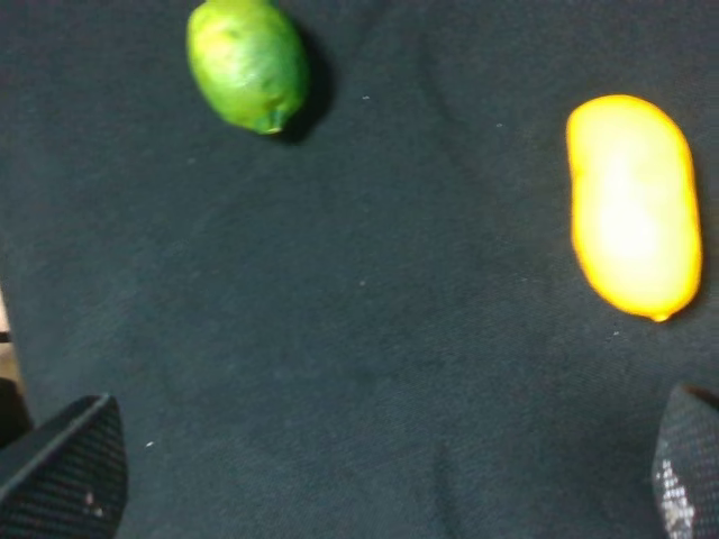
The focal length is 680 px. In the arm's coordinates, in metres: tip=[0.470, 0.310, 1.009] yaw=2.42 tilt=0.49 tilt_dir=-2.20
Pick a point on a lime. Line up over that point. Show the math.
Lime: at (247, 64)
Where the gripper would land: (394, 365)
Offset right in the image ≈ -0.076 m
Offset up in the image ≈ 0.164 m
Image right, in the arm's axes = (cos(yaw), sin(yaw)) = (cos(2.42), sin(2.42)) = (-0.751, 0.661)
Image up, in the arm's axes = (-sin(yaw), cos(yaw)) = (-0.661, -0.751)
Move = offset right × image right + offset up × image up = -0.076 × (-0.751, 0.661) + 0.164 × (-0.661, -0.751) = (-0.051, -0.173) m
New position = tip + move = (0.470, 0.310) + (-0.051, -0.173) = (0.419, 0.137) m
Distance to move = √((-0.051)² + (-0.173)²) = 0.180 m
Lined up before moving (within 0.02 m)? 0.180 ≥ 0.02, so no
